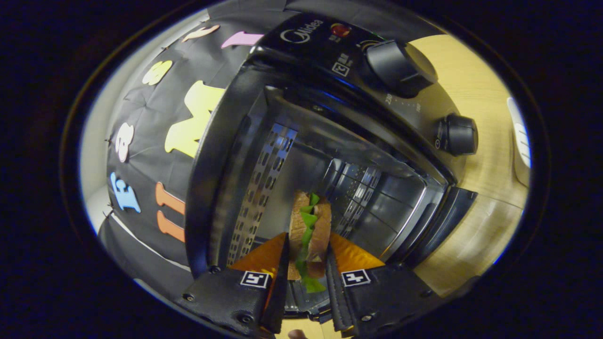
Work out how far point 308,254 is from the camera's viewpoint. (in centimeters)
9.8 centimeters

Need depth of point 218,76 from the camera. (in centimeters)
41.1 centimeters

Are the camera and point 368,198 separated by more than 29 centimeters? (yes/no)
no

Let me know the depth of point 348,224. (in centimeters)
19.1 centimeters

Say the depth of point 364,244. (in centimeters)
15.7 centimeters

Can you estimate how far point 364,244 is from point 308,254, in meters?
0.098 meters

